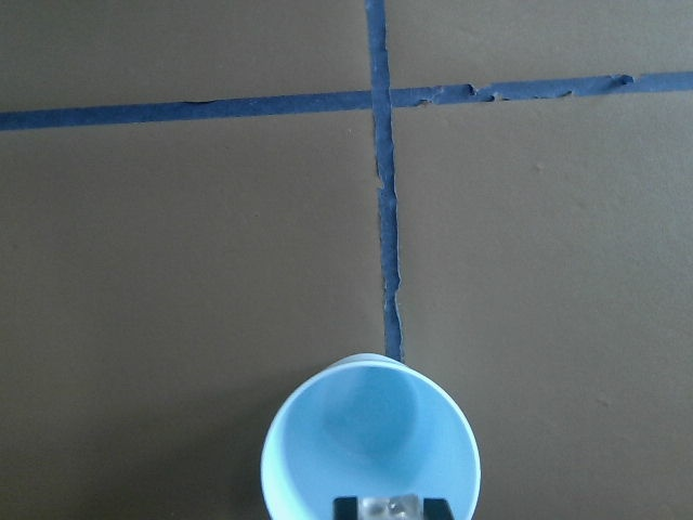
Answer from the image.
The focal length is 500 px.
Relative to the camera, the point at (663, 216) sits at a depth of 26.0 centimeters.
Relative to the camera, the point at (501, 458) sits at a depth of 25.8 centimeters.
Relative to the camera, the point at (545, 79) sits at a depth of 26.2 centimeters.
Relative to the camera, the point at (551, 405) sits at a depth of 25.8 centimeters.
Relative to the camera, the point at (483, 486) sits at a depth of 25.7 centimeters.
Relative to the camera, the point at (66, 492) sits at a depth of 26.1 centimeters.
